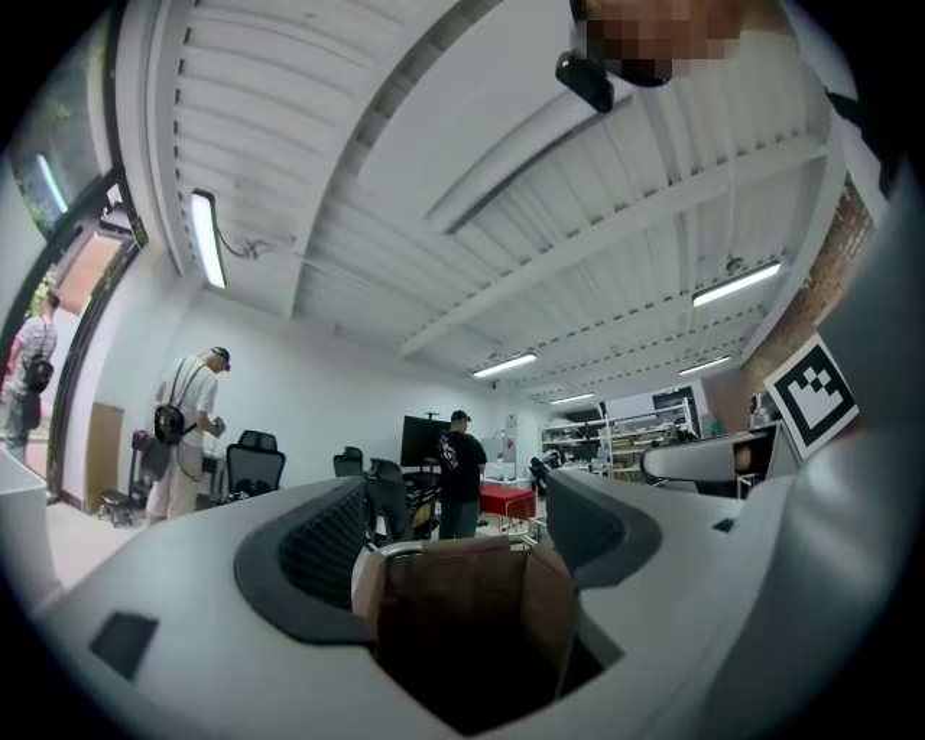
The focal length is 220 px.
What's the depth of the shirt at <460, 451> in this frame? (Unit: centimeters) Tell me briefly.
Somewhere near 224 centimetres.
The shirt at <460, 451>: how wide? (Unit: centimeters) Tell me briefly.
Something like 41 centimetres.
